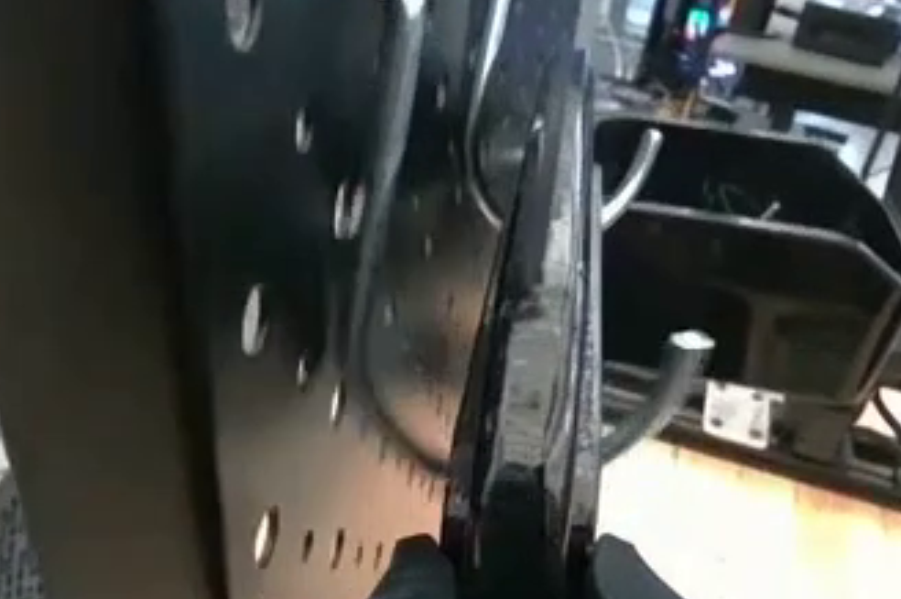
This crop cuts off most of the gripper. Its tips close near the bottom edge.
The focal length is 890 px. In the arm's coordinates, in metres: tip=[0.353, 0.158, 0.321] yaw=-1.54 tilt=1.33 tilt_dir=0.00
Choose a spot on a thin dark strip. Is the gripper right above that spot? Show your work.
Thin dark strip: pixel (523, 454)
Spot straight below the gripper: (529, 589)
Gap right in the picture ≈ -0.005 m
Gap up in the picture ≈ -0.003 m
Picture right, in the arm's axes = (cos(yaw), sin(yaw)) = (cos(-1.54), sin(-1.54)) = (0.031, -1.000)
Picture up, in the arm's axes = (-sin(yaw), cos(yaw)) = (1.000, 0.031)
Move = gap right × picture right + gap up × picture up = -0.005 × (0.031, -1.000) + (-0.003) × (1.000, 0.031) = (-0.003, 0.005) m
Goal = tip + move = (0.353, 0.158) + (-0.003, 0.005) = (0.350, 0.163) m
Distance to move = √((-0.003)² + 0.005²) = 0.006 m
Lined up (within 0.02 m)? 0.006 < 0.02, so yes
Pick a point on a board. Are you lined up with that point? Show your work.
Board: pixel (196, 320)
Spot straight below the gripper: (529, 589)
Gap right in the picture ≈ -0.035 m
Gap up in the picture ≈ -0.014 m (as if seen from straight overhead; perspective puts the point's pixel above the landing spot)
Picture right, in the arm's axes = (cos(yaw), sin(yaw)) = (cos(-1.54), sin(-1.54)) = (0.031, -1.000)
Picture up, in the arm's axes = (-sin(yaw), cos(yaw)) = (1.000, 0.031)
Move = gap right × picture right + gap up × picture up = -0.035 × (0.031, -1.000) + (-0.014) × (1.000, 0.031) = (-0.015, 0.035) m
Goal = tip + move = (0.353, 0.158) + (-0.015, 0.035) = (0.338, 0.193) m
Distance to move = √((-0.015)² + 0.035²) = 0.038 m
Lined up (within 0.02 m)? 0.038 ≥ 0.02, so no
